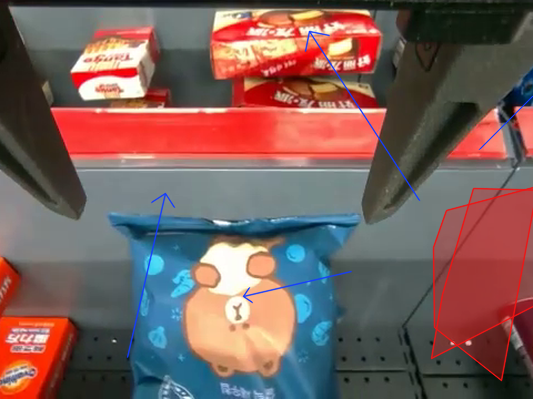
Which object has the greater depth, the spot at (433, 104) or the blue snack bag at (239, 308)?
The blue snack bag at (239, 308).

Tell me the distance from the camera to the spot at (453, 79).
7.2 cm.

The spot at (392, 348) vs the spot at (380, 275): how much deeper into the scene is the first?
8.0 cm.

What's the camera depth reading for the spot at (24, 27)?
60.4 cm.

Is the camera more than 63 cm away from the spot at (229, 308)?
No.

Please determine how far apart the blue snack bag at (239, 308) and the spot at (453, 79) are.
23.5 cm.

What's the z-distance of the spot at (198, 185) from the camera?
29.4 cm.

